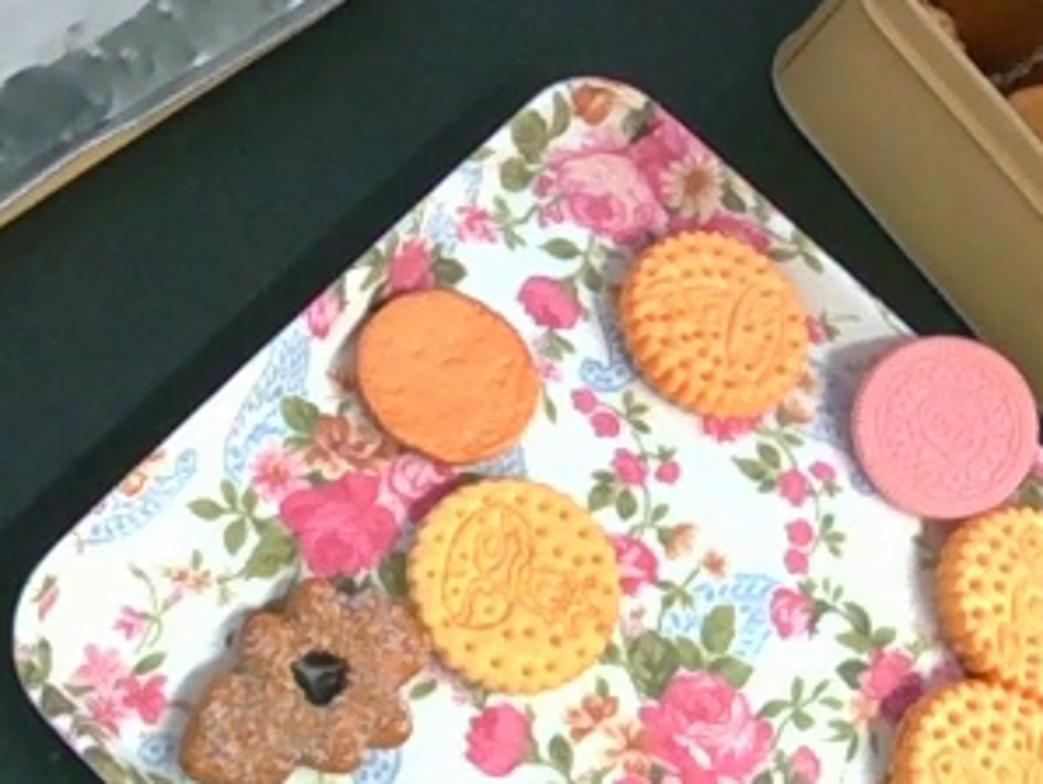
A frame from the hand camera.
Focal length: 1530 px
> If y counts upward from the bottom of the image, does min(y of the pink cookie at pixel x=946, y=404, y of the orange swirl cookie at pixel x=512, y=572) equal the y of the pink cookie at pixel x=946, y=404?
No.
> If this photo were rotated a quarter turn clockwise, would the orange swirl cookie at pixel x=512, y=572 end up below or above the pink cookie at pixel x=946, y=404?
Above.
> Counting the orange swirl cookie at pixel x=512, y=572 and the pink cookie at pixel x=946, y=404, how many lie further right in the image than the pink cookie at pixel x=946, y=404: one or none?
None.
